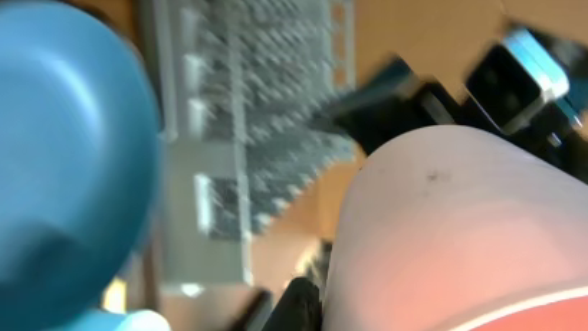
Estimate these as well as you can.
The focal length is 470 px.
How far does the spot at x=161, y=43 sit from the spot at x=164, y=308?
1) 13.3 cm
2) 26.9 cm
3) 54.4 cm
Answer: 2
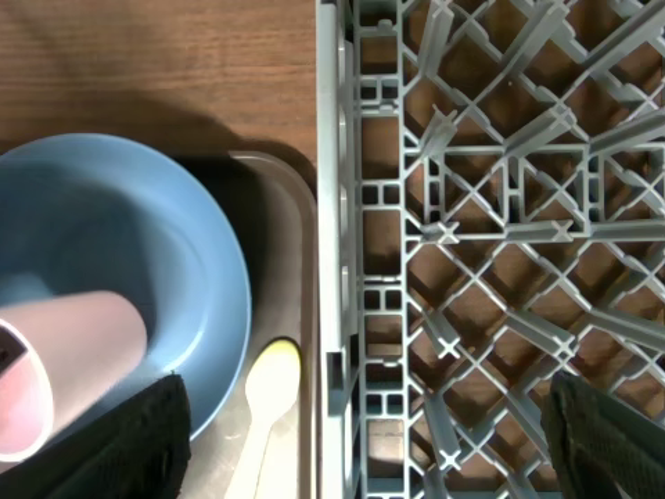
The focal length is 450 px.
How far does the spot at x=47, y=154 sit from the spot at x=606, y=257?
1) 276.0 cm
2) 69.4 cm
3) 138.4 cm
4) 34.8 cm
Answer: 4
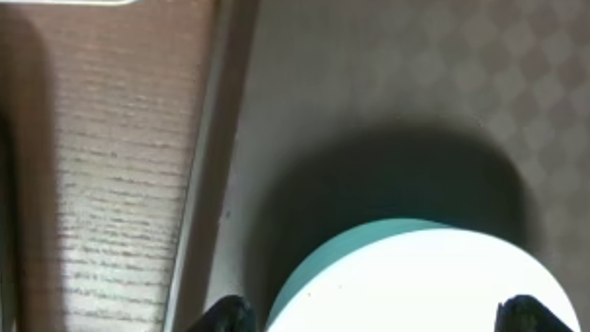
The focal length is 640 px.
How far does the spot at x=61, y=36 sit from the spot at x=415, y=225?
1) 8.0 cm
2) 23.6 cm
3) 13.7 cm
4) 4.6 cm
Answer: 3
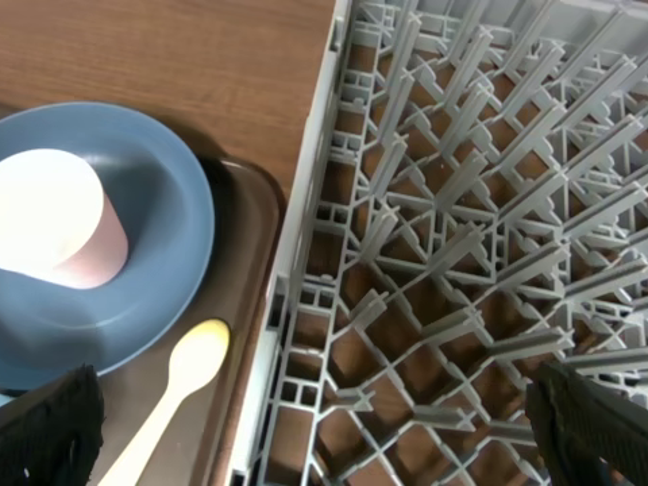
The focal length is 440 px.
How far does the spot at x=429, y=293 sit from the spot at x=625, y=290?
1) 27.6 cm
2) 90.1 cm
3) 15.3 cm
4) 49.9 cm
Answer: 3
